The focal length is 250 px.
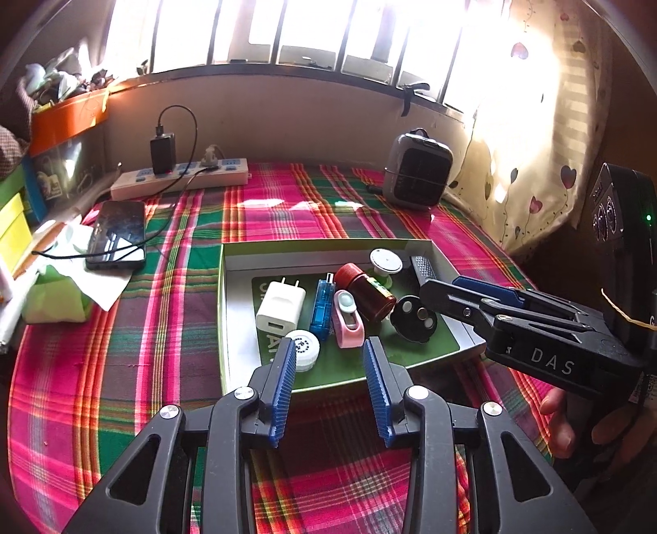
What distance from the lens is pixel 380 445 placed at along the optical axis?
5.92 inches

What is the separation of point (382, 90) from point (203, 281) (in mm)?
543

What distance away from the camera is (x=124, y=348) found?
157 millimetres

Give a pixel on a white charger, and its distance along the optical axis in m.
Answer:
(281, 306), 0.198 m

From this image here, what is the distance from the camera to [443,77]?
17.19 inches

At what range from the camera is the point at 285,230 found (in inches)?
12.25

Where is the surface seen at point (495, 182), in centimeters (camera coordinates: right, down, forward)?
(43.4, -25.1, 51.8)

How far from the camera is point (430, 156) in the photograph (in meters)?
0.37

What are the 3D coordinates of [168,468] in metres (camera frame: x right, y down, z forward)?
(-0.041, 0.049, 0.042)

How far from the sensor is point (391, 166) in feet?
1.29

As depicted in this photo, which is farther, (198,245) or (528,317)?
(198,245)

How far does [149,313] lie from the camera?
18.8 cm

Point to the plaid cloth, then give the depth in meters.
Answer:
(164, 329), 0.182 meters

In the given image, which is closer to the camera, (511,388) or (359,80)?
(511,388)

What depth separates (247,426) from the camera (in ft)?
0.22

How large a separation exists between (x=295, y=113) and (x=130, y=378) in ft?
1.77

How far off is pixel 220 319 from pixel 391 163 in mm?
368

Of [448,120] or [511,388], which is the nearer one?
[511,388]

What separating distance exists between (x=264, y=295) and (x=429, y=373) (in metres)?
0.16
